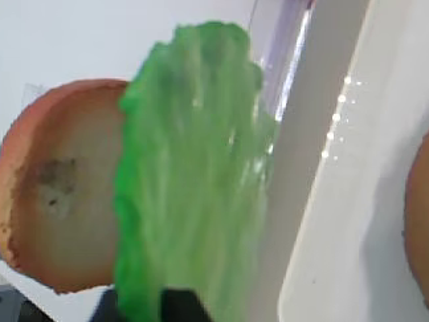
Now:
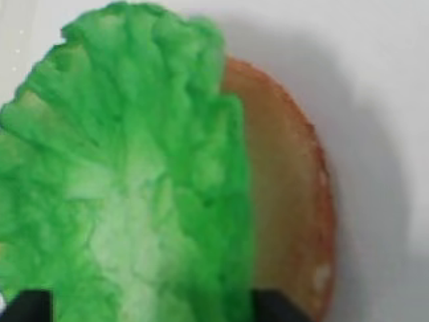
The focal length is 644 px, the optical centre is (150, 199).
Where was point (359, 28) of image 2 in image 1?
out of view
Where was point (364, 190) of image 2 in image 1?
out of view
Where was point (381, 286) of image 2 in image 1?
out of view
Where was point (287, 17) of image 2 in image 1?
out of view
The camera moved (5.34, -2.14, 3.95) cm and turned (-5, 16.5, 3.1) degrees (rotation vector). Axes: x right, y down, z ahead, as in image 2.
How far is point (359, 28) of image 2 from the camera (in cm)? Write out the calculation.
Match in image 1: out of view, so can't triangulate
Estimated depth ≈ 16.1 cm
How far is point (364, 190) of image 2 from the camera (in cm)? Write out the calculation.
Match in image 1: out of view, so can't triangulate
Estimated depth ≈ 16.5 cm
